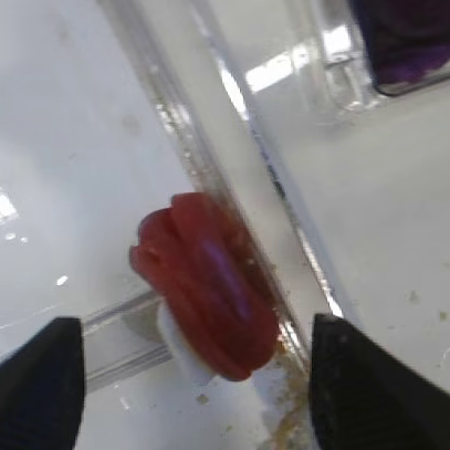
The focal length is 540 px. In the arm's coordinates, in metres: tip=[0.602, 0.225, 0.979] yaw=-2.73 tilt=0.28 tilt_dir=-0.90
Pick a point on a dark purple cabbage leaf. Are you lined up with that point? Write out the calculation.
Dark purple cabbage leaf: at (415, 28)
Going straight down, the gripper lands at: (210, 275)
Error right in the image ≈ 0.085 m
Error up in the image ≈ 0.102 m
Image right, in the arm's axes = (cos(yaw), sin(yaw)) = (cos(-2.73), sin(-2.73)) = (-0.916, -0.400)
Image up, in the arm's axes = (-sin(yaw), cos(yaw)) = (0.400, -0.916)
Move = error right * image right + error up * image up = 0.085 * (-0.916, -0.400) + 0.102 * (0.400, -0.916) = (-0.037, -0.127) m
New position = tip + move = (0.602, 0.225) + (-0.037, -0.127) = (0.565, 0.098) m
Distance to move = sqrt((-0.037)^2 + (-0.127)^2) = 0.132 m
Lined up (within 0.02 m)? 0.132 >= 0.02, so no
